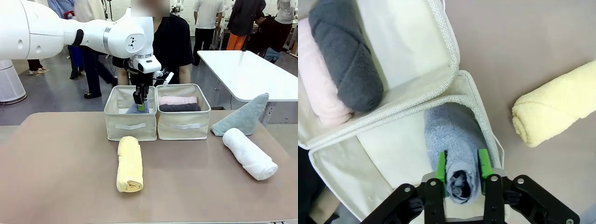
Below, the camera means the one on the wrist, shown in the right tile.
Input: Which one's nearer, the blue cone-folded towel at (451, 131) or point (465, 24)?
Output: blue cone-folded towel at (451, 131)
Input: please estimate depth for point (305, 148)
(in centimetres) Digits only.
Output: 19.5
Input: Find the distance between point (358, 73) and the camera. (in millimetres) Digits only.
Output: 218
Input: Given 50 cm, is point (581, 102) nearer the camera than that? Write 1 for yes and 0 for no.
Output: 1
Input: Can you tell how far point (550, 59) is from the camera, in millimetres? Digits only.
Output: 252
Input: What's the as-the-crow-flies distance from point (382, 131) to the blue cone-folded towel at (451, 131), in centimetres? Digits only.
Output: 20.9
